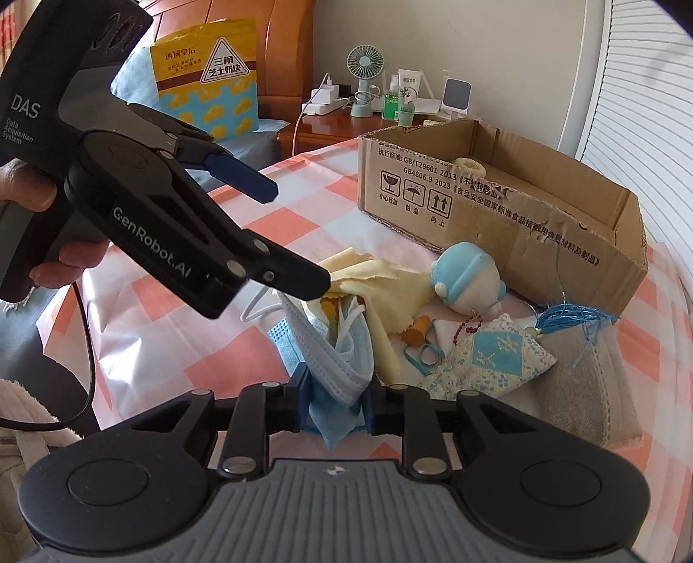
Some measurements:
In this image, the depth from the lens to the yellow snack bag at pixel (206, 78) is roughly five hundred eighty-two millimetres.
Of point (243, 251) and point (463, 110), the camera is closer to point (243, 251).
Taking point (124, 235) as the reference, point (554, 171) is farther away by two hundred fifty millimetres.
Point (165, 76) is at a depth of five hundred twenty-eight millimetres.
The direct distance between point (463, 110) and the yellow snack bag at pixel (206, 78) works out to six hundred seventeen millimetres.
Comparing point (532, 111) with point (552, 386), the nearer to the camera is point (552, 386).
